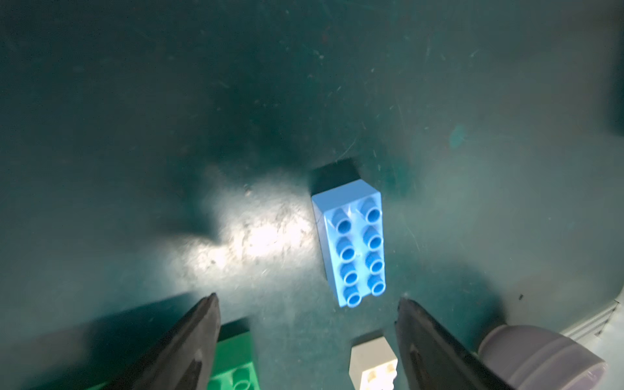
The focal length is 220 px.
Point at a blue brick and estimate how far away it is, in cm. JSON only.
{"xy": [347, 207], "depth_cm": 10.6}
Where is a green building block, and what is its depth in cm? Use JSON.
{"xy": [232, 367], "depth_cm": 12.1}
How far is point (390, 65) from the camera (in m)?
0.110
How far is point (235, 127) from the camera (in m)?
0.098
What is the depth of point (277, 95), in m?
0.099
